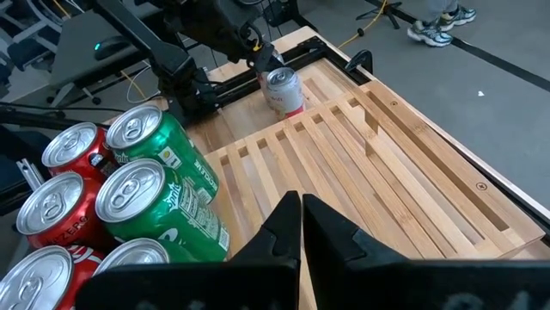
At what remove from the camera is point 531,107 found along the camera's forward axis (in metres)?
1.454

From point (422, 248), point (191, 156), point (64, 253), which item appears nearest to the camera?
point (64, 253)

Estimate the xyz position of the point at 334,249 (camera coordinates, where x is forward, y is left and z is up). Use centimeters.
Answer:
(6.4, -1.3, -2.2)

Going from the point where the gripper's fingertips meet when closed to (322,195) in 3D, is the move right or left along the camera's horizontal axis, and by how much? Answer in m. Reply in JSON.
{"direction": "right", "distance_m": 0.035}

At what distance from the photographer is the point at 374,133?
33.4 centimetres

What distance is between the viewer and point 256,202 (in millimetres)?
316

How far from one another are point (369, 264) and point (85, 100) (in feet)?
10.338

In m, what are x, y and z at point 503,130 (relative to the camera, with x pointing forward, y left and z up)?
(1.413, -1.143, 0.123)

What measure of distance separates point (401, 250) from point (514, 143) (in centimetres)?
152.7

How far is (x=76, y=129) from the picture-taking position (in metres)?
0.270

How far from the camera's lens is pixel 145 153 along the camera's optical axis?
0.779ft

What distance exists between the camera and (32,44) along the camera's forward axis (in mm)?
2135

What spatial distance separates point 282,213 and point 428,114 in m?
1.748

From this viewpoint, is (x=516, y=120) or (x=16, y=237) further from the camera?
(x=16, y=237)

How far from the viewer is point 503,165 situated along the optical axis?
4.271 feet

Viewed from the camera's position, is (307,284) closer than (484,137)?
Yes

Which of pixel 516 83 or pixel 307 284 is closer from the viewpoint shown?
pixel 307 284

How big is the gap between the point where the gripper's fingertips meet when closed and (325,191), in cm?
19.8

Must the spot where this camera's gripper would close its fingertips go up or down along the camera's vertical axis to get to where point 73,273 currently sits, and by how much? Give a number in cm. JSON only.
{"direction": "down", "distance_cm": 5.6}

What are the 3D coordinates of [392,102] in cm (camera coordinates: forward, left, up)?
(35.7, -14.4, 6.7)

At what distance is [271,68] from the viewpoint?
0.549m

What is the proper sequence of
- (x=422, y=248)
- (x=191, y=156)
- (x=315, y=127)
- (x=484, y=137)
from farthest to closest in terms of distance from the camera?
(x=484, y=137), (x=315, y=127), (x=191, y=156), (x=422, y=248)

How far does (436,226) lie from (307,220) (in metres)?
0.219

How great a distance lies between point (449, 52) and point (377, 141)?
1.963 metres

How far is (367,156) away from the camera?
12.57 inches

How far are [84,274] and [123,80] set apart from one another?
2.878m

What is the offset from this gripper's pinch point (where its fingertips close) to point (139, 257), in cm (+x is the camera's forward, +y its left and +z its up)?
(5.5, 9.4, -4.2)
